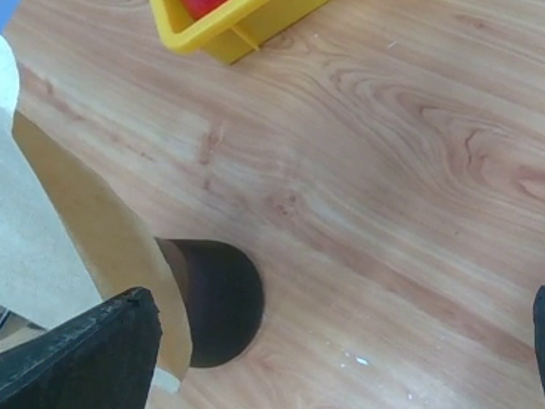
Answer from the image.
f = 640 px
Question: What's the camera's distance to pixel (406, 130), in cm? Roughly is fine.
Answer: 42 cm

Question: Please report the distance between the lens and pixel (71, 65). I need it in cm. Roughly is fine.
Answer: 62 cm

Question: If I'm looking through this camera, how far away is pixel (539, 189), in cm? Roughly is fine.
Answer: 36 cm

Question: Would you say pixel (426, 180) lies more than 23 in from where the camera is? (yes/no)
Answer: No

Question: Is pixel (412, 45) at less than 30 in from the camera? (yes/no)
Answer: Yes

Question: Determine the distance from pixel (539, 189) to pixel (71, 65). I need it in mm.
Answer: 447 mm

